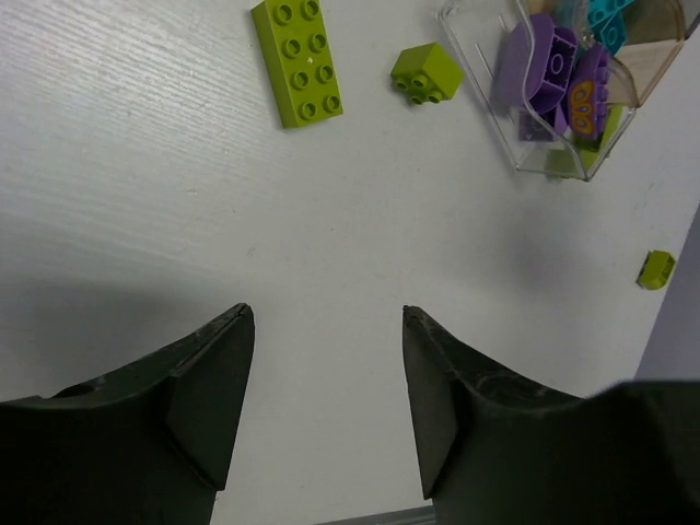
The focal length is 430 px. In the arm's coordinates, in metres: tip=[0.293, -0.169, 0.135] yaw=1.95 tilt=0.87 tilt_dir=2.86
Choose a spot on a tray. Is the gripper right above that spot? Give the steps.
Tray: at (487, 82)
Where the gripper would land: (210, 255)
Error right in the picture ≈ 0.220 m
Error up in the picture ≈ 0.111 m
Picture right, in the arm's axes = (cos(yaw), sin(yaw)) = (cos(1.95), sin(1.95)) = (-0.370, 0.929)
Picture up, in the arm's axes = (-sin(yaw), cos(yaw)) = (-0.929, -0.370)
Move = error right × picture right + error up × picture up = 0.220 × (-0.370, 0.929) + 0.111 × (-0.929, -0.370) = (-0.185, 0.163) m
Target = tip + move = (0.293, -0.169) + (-0.185, 0.163) = (0.108, -0.006) m
Distance to move = √((-0.185)² + 0.163²) = 0.247 m
Lined up (within 0.02 m)? 0.247 ≥ 0.02, so no
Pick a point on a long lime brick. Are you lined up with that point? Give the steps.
Long lime brick: at (293, 60)
Where the gripper would land: (210, 255)
Error right in the picture ≈ 0.045 m
Error up in the picture ≈ 0.104 m
Picture right, in the arm's axes = (cos(yaw), sin(yaw)) = (cos(1.95), sin(1.95)) = (-0.370, 0.929)
Picture up, in the arm's axes = (-sin(yaw), cos(yaw)) = (-0.929, -0.370)
Move = error right × picture right + error up × picture up = 0.045 × (-0.370, 0.929) + 0.104 × (-0.929, -0.370) = (-0.113, 0.003) m
Target = tip + move = (0.293, -0.169) + (-0.113, 0.003) = (0.180, -0.166) m
Distance to move = √((-0.113)² + 0.003²) = 0.113 m
Lined up (within 0.02 m)? 0.113 ≥ 0.02, so no
